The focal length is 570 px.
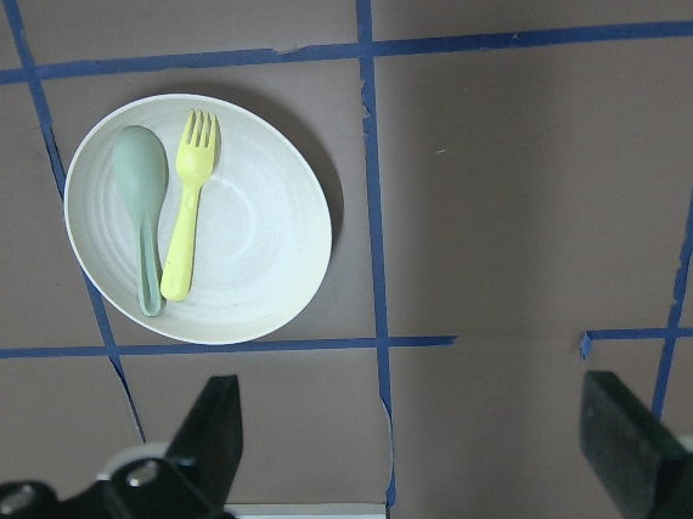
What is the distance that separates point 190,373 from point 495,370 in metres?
0.268

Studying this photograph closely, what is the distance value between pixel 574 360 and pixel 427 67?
0.272m

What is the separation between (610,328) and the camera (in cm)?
46.0

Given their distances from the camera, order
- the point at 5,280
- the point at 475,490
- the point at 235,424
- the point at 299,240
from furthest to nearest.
the point at 475,490
the point at 5,280
the point at 299,240
the point at 235,424

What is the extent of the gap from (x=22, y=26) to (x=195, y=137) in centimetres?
13.8

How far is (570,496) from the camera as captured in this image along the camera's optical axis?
542 millimetres

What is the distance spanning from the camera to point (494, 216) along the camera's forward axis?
42.6cm

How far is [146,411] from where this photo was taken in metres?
0.536

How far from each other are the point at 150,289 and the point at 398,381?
221 mm

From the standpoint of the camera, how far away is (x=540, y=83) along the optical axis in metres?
0.382

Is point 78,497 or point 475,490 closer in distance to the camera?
point 78,497

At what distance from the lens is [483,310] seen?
46.2 centimetres

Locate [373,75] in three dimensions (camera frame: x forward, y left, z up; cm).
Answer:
(39.0, -1.9, 12.7)

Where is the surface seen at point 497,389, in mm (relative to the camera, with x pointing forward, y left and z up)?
(494, -132, -114)

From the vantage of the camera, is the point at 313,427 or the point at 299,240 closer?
the point at 299,240

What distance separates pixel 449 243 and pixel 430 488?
0.845ft

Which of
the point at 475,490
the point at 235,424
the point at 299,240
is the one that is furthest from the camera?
the point at 475,490

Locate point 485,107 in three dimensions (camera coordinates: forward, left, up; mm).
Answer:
(392, -97, 106)

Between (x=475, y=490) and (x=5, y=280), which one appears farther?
(x=475, y=490)

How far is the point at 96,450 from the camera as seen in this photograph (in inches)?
22.07

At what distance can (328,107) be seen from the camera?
40.3 centimetres

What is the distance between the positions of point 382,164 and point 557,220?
0.139 metres

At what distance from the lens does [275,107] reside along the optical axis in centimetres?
40.7
